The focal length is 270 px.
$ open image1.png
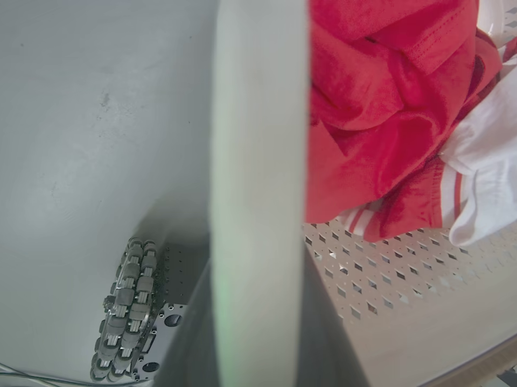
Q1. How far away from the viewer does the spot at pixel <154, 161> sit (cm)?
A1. 43.4 centimeters.

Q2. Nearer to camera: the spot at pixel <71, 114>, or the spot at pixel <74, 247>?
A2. The spot at pixel <71, 114>.

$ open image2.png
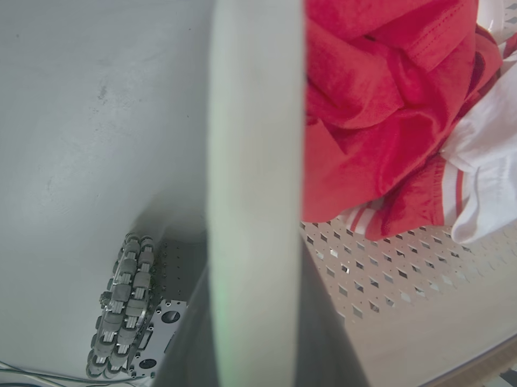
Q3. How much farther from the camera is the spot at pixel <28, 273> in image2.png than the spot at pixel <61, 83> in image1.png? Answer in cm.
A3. 8.7 centimeters.

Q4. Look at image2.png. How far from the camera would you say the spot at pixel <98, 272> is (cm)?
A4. 46.7 centimeters.

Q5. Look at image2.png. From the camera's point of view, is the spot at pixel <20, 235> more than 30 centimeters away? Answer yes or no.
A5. Yes.

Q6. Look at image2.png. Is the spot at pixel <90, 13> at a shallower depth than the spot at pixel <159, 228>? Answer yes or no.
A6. Yes.

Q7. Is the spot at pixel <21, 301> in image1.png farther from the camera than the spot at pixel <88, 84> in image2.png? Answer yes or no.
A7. Yes.

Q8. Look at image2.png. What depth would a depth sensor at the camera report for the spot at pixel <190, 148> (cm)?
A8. 43.5 centimeters.

